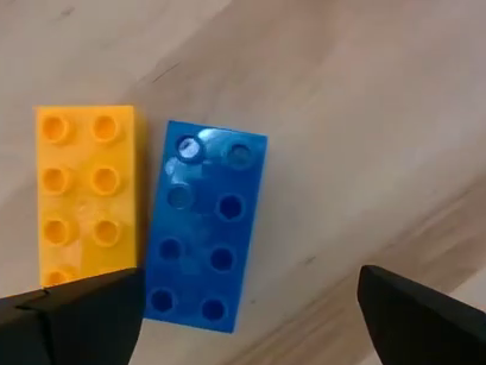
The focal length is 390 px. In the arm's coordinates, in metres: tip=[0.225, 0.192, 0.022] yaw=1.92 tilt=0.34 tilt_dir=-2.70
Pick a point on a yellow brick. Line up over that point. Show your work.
Yellow brick: at (89, 136)
Where the gripper would land: (248, 274)
Error right in the picture ≈ -0.054 m
Error up in the picture ≈ 0.047 m
Picture right, in the arm's axes = (cos(yaw), sin(yaw)) = (cos(1.92), sin(1.92)) = (-0.342, 0.940)
Picture up, in the arm's axes = (-sin(yaw), cos(yaw)) = (-0.940, -0.342)
Move = error right · picture right + error up · picture up = -0.054 · (-0.342, 0.940) + 0.047 · (-0.940, -0.342) = (-0.026, -0.067) m
Target = tip + move = (0.225, 0.192) + (-0.026, -0.067) = (0.199, 0.125) m
Length of the move = √((-0.026)² + (-0.067)²) = 0.072 m
Already lined up (within 0.02 m)? 0.072 ≥ 0.02, so no
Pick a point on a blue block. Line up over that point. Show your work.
Blue block: at (214, 156)
Where the gripper would land: (248, 274)
Error right in the picture ≈ -0.011 m
Error up in the picture ≈ 0.039 m
Picture right, in the arm's axes = (cos(yaw), sin(yaw)) = (cos(1.92), sin(1.92)) = (-0.342, 0.940)
Picture up, in the arm's axes = (-sin(yaw), cos(yaw)) = (-0.940, -0.342)
Move = error right · picture right + error up · picture up = -0.011 · (-0.342, 0.940) + 0.039 · (-0.940, -0.342) = (-0.033, -0.024) m
Target = tip + move = (0.225, 0.192) + (-0.033, -0.024) = (0.192, 0.168) m
Length of the move = √((-0.033)² + (-0.024)²) = 0.041 m
Already lined up (within 0.02 m)? 0.041 ≥ 0.02, so no
